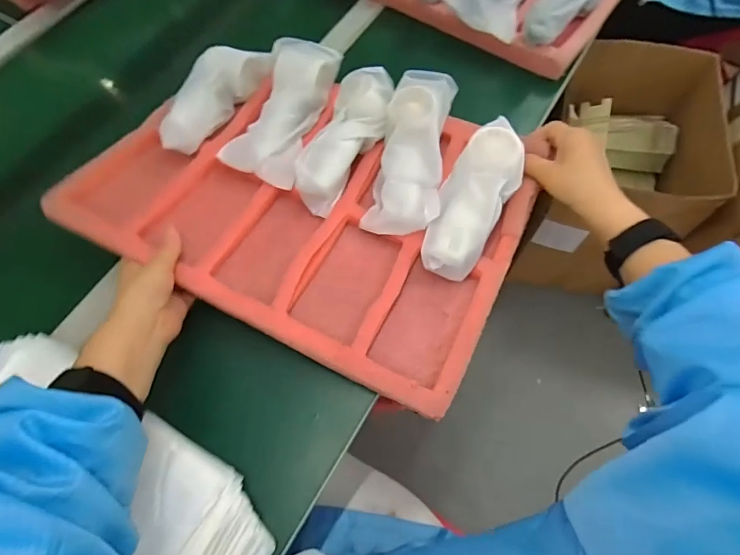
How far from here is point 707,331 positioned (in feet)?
1.061

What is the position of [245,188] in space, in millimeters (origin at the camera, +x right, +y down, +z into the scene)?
(-150, -107, 518)

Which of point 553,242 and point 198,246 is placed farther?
point 553,242

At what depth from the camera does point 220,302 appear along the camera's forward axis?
0.433m

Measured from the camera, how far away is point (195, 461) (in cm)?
37.5

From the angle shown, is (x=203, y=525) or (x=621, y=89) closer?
(x=203, y=525)

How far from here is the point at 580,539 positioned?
296 mm

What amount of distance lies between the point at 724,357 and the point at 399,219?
29.5cm

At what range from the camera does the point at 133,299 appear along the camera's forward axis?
1.240 feet

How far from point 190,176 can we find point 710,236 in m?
0.919

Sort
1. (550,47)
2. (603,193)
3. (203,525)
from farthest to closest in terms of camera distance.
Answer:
(550,47) → (603,193) → (203,525)

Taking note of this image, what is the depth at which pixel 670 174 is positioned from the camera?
37.54 inches

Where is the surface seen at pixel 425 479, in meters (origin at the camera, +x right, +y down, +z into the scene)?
(0.139, 0.504, 1.079)

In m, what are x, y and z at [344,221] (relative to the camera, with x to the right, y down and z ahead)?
(-0.029, -0.063, 0.487)

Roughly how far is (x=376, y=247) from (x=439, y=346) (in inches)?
5.12

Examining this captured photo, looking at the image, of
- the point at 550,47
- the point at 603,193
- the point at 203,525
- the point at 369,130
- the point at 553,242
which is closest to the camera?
the point at 203,525

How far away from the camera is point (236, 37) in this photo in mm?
825

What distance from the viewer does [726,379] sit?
0.980 ft

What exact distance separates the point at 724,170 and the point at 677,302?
25.06 inches

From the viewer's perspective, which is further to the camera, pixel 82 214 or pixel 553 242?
pixel 553 242

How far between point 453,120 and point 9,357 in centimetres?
54.6

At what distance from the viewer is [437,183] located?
1.576ft

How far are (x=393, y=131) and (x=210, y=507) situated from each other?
408 millimetres
